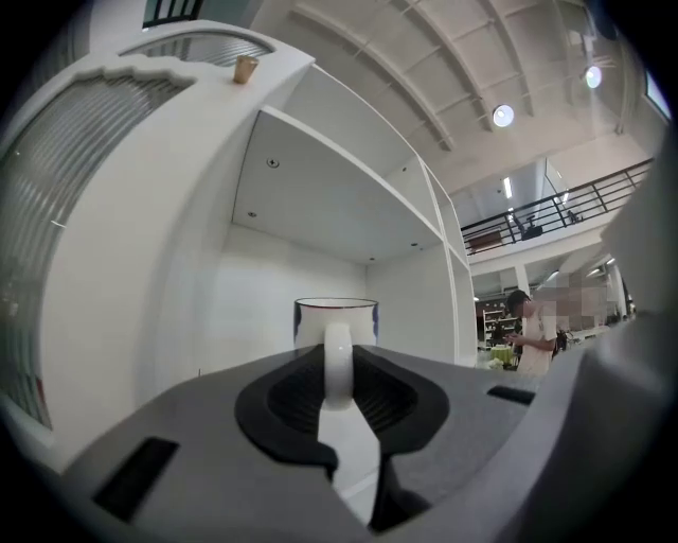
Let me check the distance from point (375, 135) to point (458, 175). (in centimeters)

About 507.4 centimeters, straight-line.

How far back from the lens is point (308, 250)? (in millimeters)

Estimated at 381 millimeters.

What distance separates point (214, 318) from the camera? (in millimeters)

Roughly 235 millimeters from the viewpoint.

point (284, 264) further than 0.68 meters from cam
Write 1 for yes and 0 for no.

0

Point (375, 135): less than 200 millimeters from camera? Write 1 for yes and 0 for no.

0

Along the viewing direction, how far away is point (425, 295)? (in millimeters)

I'd say 326 millimeters.

